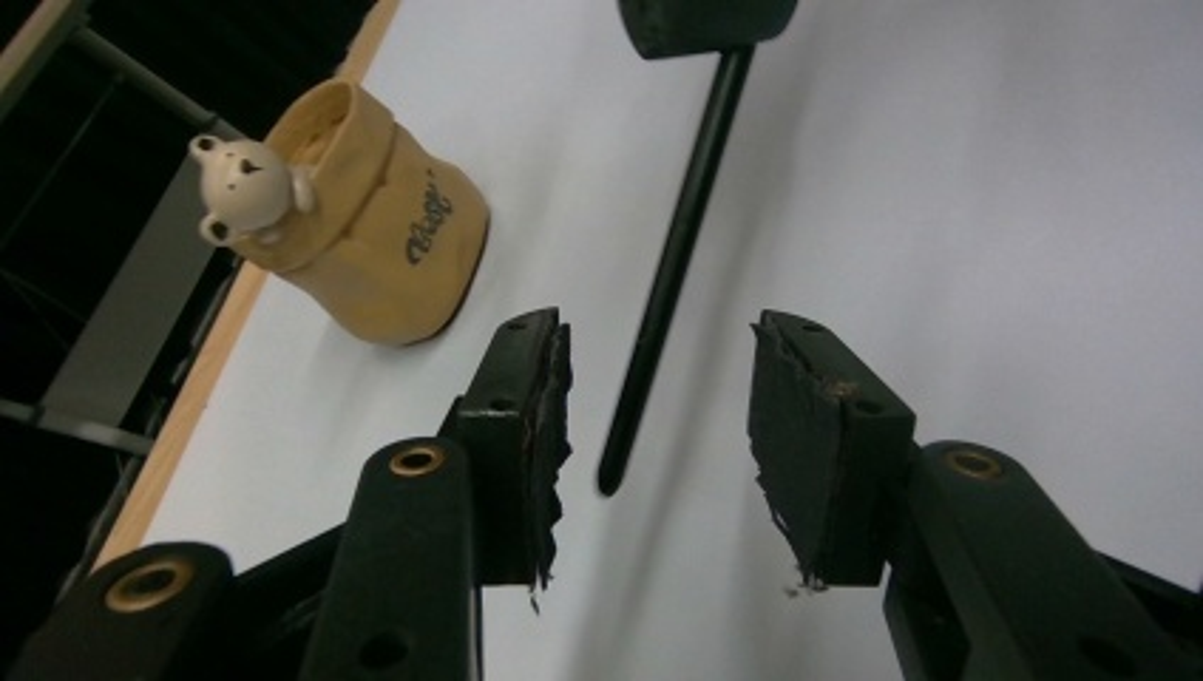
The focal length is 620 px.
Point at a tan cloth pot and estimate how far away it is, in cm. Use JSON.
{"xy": [384, 234], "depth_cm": 22.6}
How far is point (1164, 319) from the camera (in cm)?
13.0
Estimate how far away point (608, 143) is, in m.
0.254
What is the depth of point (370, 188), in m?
0.220
